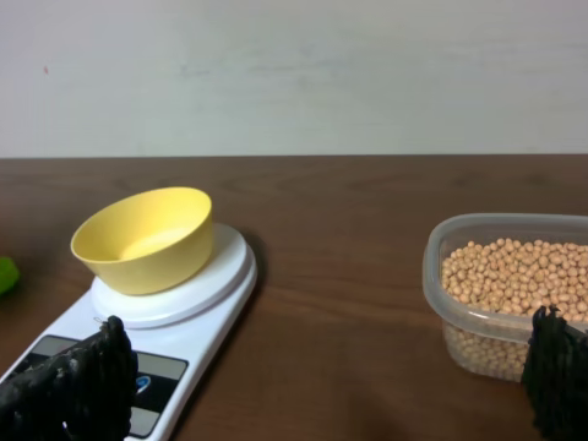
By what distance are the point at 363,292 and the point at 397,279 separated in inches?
1.33

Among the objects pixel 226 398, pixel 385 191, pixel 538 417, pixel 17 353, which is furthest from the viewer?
pixel 385 191

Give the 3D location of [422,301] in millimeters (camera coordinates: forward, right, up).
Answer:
(328, 108, -69)

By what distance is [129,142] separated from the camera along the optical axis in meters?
0.744

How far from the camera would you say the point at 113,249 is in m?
0.376

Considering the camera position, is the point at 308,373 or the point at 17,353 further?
the point at 17,353

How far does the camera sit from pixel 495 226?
29.2 cm

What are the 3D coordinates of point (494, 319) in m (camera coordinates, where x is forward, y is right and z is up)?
(0.216, 0.113, -0.056)

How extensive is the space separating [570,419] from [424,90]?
0.518 m

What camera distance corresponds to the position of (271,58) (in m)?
0.573

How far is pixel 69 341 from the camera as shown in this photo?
328 millimetres

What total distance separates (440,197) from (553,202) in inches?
4.71

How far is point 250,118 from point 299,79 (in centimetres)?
10.7

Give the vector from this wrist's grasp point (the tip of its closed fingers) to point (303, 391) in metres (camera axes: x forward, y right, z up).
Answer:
(0.184, 0.000, -0.085)

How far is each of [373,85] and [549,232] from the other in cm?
34.0

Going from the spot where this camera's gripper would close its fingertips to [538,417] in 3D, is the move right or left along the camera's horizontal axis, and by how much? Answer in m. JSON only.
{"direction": "right", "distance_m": 0.047}

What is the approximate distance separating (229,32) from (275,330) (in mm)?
440

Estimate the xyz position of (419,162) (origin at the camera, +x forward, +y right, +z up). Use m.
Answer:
(0.552, 0.179, 0.083)

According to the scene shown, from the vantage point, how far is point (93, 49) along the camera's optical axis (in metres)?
0.663

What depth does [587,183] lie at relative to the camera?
1.419 ft

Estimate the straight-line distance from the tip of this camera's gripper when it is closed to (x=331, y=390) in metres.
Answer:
0.199

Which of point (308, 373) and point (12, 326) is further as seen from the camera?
point (12, 326)

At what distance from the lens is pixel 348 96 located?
56.5 centimetres

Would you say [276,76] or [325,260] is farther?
[276,76]

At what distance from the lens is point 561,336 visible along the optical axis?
7.8 centimetres

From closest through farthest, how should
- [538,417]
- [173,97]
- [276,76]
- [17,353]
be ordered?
[538,417]
[17,353]
[276,76]
[173,97]

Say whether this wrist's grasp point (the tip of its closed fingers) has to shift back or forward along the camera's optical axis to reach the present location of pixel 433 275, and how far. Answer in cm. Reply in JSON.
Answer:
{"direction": "forward", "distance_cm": 15.9}
